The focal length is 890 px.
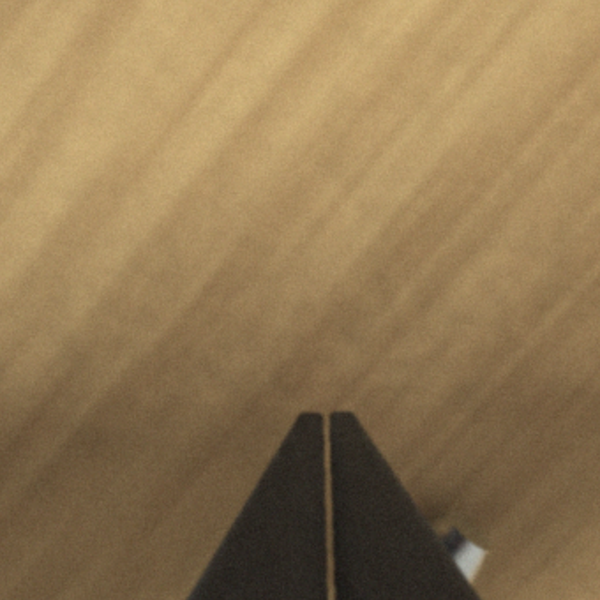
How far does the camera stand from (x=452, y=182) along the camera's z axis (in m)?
0.11

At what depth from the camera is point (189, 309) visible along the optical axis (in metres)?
0.12

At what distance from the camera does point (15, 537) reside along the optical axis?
126mm

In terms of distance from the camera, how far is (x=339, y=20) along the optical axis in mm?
103

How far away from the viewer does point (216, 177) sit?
0.11 metres

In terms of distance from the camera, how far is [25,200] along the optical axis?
0.11 meters

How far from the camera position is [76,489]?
0.405 feet

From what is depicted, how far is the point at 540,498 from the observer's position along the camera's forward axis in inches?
4.86

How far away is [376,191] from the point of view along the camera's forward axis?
110 millimetres
